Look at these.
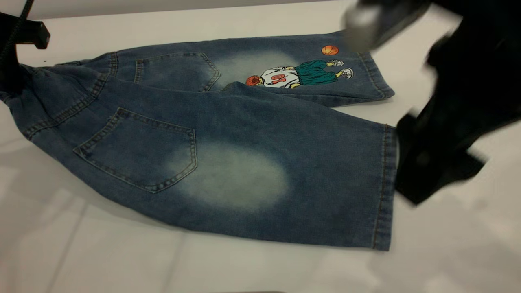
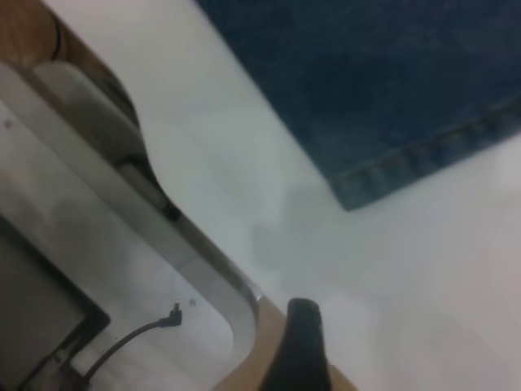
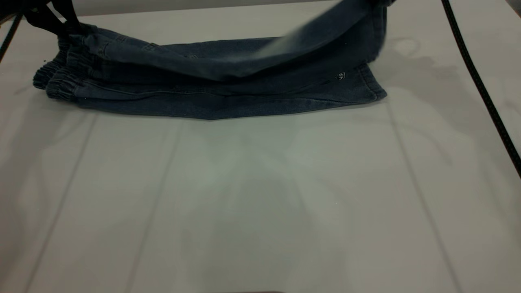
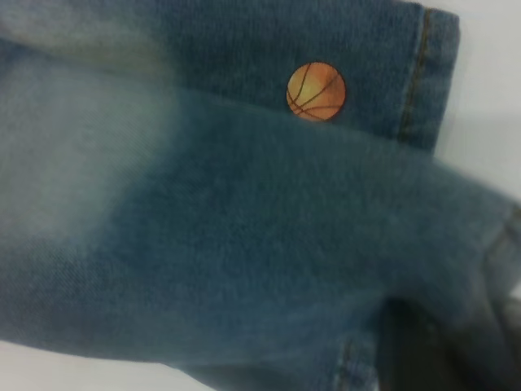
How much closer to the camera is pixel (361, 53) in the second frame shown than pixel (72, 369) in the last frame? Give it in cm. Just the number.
4.4
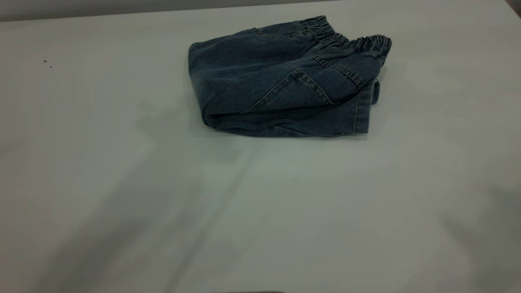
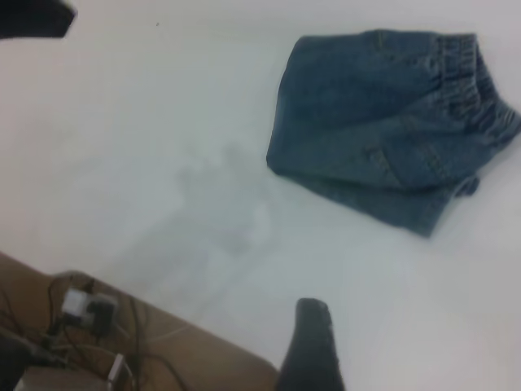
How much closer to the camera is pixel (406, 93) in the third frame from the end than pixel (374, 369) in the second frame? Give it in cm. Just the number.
3.8
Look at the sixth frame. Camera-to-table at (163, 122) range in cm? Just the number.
78.2
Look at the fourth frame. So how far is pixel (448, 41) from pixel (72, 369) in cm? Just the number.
26.8
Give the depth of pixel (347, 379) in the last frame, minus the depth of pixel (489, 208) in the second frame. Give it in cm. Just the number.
31.0
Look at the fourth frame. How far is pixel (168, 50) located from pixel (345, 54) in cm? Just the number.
9.1
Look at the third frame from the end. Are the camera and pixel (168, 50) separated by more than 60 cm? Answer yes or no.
no
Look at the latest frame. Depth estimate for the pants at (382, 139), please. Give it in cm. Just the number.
63.1
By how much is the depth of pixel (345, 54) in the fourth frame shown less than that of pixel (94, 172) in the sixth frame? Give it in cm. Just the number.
54.0
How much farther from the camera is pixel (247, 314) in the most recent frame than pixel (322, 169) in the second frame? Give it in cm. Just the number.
36.6
